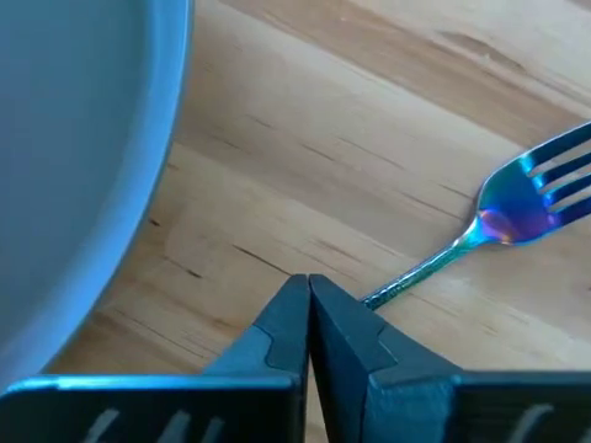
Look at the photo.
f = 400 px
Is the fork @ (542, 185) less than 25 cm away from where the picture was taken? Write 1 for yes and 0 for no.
1
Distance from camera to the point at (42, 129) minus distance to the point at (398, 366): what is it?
5.4 cm
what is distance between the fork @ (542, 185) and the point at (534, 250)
2.0 cm
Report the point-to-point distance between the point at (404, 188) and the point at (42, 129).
11.1 cm
